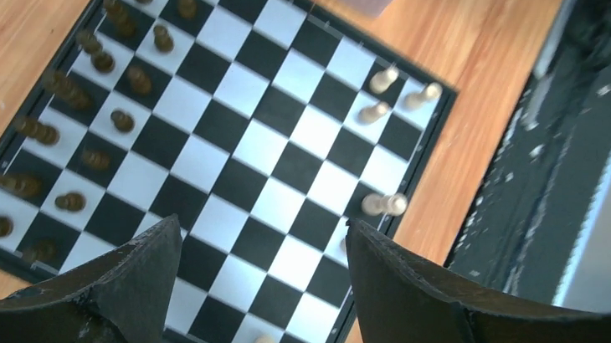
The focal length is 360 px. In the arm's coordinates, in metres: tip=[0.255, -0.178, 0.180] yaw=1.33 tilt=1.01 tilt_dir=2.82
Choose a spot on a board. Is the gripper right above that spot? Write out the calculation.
Board: pixel (249, 155)
Going straight down, the gripper lands at: (239, 224)
Offset right in the picture ≈ 0.007 m
Offset up in the picture ≈ 0.057 m
Picture right, in the arm's axes = (cos(yaw), sin(yaw)) = (cos(1.33), sin(1.33)) = (0.238, 0.971)
Picture up, in the arm's axes = (-sin(yaw), cos(yaw)) = (-0.971, 0.238)
Move = offset right × picture right + offset up × picture up = 0.007 × (0.238, 0.971) + 0.057 × (-0.971, 0.238) = (-0.054, 0.020) m
New position = tip + move = (0.255, -0.178) + (-0.054, 0.020) = (0.201, -0.158) m
Distance to move = √((-0.054)² + 0.020²) = 0.058 m
Lined up (within 0.02 m)? 0.058 ≥ 0.02, so no
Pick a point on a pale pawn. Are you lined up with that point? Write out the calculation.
Pale pawn: pixel (384, 77)
Going straight down, the gripper lands at: (239, 224)
Offset right in the picture ≈ 0.119 m
Offset up in the picture ≈ 0.126 m
Picture right, in the arm's axes = (cos(yaw), sin(yaw)) = (cos(1.33), sin(1.33)) = (0.238, 0.971)
Picture up, in the arm's axes = (-sin(yaw), cos(yaw)) = (-0.971, 0.238)
Move = offset right × picture right + offset up × picture up = 0.119 × (0.238, 0.971) + 0.126 × (-0.971, 0.238) = (-0.094, 0.146) m
New position = tip + move = (0.255, -0.178) + (-0.094, 0.146) = (0.161, -0.032) m
Distance to move = √((-0.094)² + 0.146²) = 0.174 m
Lined up (within 0.02 m)? 0.174 ≥ 0.02, so no
